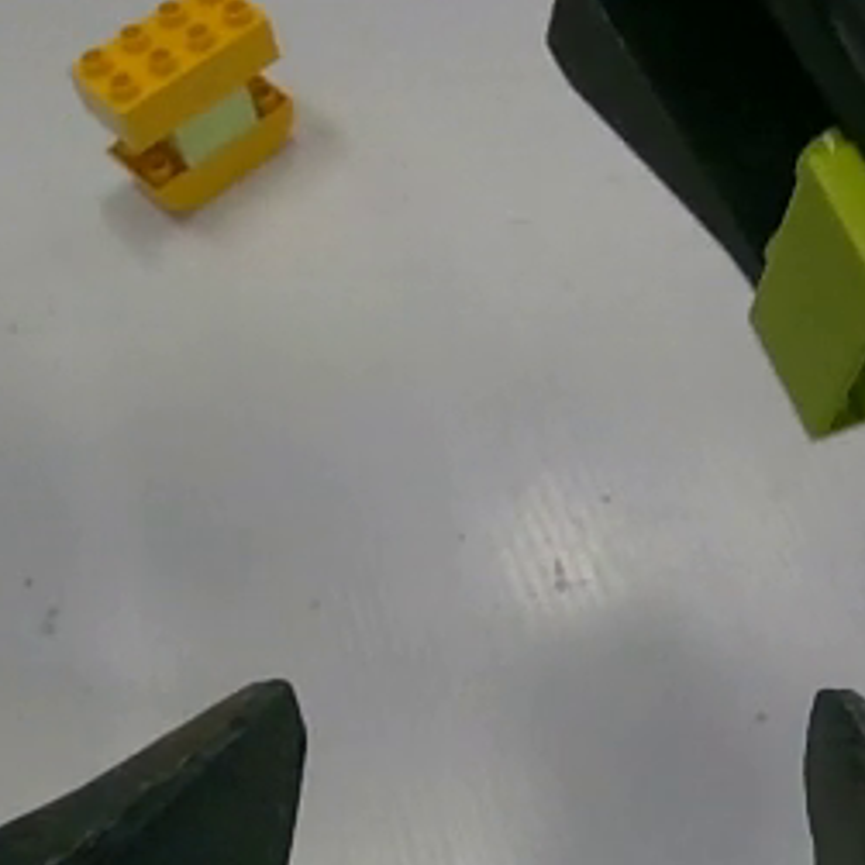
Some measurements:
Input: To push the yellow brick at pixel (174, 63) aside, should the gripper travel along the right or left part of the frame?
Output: Left.
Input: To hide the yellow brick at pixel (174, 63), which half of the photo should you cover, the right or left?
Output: Left.
